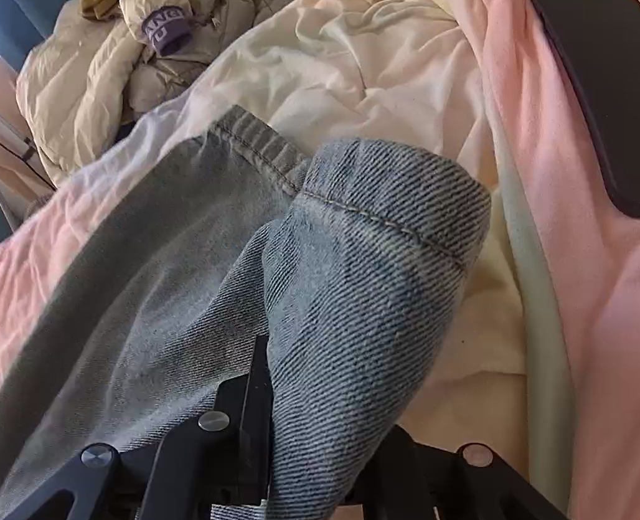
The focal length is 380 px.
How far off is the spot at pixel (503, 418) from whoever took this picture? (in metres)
Approx. 0.112 m.

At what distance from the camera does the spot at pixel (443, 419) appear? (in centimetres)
Approx. 11.5 cm.

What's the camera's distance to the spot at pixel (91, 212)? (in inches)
Approx. 10.8 in.

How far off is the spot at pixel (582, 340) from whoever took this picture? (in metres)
Approx. 0.107 m.

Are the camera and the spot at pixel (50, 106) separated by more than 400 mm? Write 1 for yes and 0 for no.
1

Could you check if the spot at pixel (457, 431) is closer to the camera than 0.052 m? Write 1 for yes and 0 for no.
0

